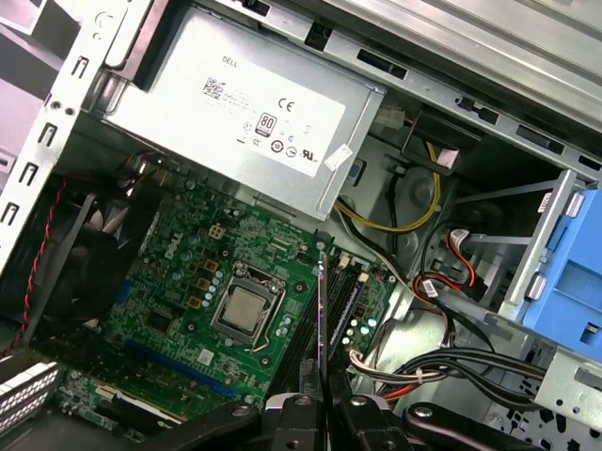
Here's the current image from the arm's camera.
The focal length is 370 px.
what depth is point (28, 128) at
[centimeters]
34.8 cm
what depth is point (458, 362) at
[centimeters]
28.5 cm
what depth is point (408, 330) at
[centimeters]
35.9 cm
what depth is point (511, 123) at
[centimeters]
19.3 cm
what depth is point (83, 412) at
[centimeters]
34.0 cm
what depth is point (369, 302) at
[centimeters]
34.3 cm
